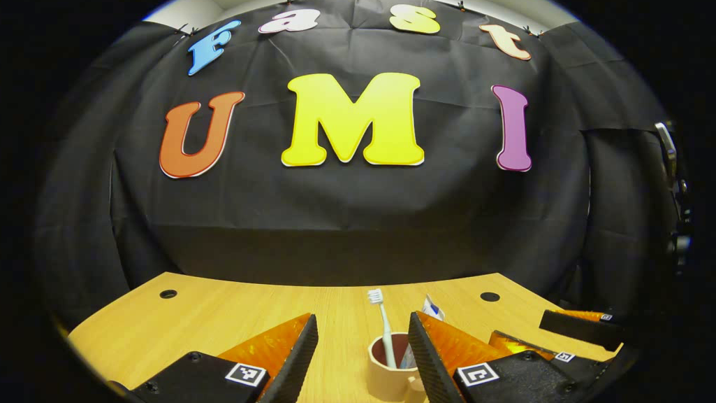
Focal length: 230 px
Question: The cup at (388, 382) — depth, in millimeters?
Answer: It's about 162 mm away.

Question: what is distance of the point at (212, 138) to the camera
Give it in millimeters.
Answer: I'd say 496 mm.

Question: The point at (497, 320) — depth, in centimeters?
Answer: Looks like 32.5 cm.

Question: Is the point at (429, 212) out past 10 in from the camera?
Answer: Yes

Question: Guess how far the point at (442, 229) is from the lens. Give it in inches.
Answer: Looks like 21.1 in.

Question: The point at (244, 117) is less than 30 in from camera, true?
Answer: Yes

